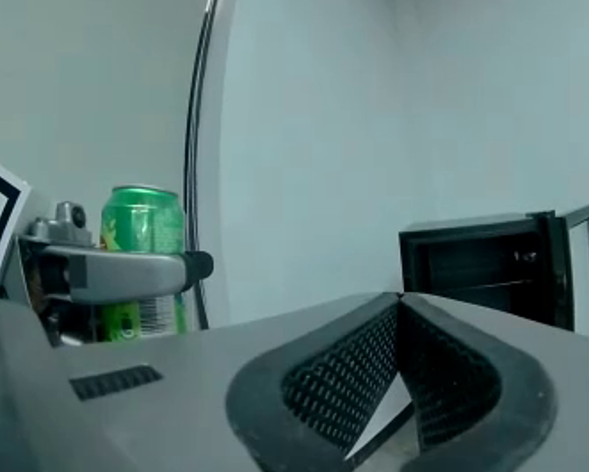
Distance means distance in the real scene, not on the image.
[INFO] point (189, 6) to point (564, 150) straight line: 172.6 centimetres
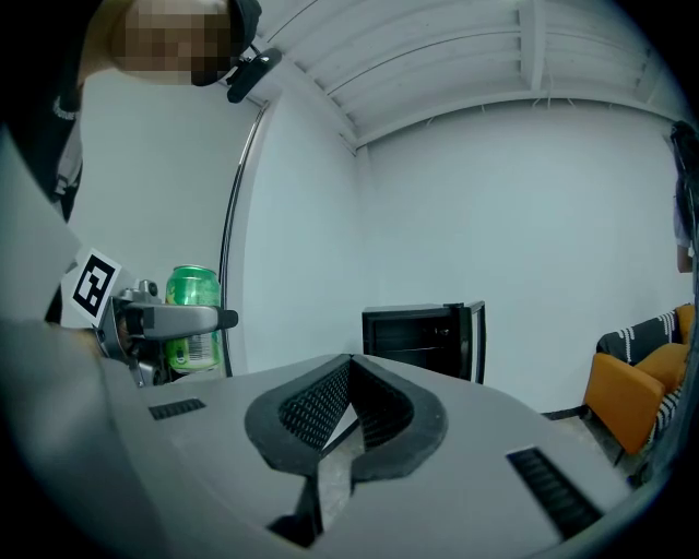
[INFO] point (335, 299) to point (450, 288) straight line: 84.9 centimetres
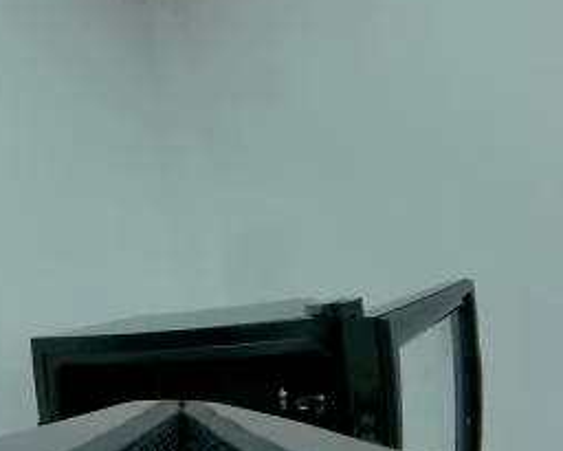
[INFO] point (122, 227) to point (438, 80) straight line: 103.0 centimetres
